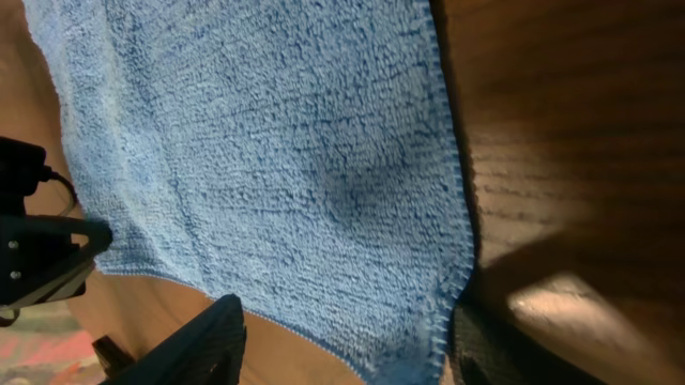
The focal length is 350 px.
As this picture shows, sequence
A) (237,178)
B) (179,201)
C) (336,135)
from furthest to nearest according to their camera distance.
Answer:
(179,201)
(237,178)
(336,135)

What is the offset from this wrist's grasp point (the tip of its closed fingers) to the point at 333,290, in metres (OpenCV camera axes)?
(-0.002, 0.000, 0.028)

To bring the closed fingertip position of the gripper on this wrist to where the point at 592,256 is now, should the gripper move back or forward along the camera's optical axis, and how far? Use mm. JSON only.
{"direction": "back", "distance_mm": 24}

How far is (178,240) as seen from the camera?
196mm

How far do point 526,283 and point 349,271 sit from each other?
0.05 meters

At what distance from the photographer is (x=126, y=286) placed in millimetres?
336

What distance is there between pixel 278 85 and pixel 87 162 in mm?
210

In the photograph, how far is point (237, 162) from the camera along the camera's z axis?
13.4 centimetres

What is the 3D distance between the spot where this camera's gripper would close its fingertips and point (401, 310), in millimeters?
21

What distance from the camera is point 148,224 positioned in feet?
0.72

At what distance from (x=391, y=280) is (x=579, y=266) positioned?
0.05 metres

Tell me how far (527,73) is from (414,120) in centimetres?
2.5

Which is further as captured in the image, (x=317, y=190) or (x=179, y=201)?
(x=179, y=201)

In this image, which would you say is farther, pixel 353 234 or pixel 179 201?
pixel 179 201

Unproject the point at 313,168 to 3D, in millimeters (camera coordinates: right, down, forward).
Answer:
(-8, -7, 109)

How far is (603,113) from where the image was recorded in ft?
0.20

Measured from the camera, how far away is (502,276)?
8.4 centimetres

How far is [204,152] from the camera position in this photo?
0.483 feet

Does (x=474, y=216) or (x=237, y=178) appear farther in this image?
(x=237, y=178)

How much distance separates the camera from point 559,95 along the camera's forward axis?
0.213ft

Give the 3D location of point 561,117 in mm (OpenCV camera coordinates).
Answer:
(43, -14, 66)

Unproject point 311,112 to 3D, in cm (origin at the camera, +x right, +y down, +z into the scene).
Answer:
(-0.8, -2.3, 10.1)

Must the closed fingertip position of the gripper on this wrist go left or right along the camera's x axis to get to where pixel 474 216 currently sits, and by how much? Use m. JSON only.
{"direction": "right", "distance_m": 0.033}

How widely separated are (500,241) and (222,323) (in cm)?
6.7

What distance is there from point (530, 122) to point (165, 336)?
13.31 inches

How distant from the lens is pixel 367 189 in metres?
0.10

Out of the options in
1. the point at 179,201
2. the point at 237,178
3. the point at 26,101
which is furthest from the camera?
the point at 26,101
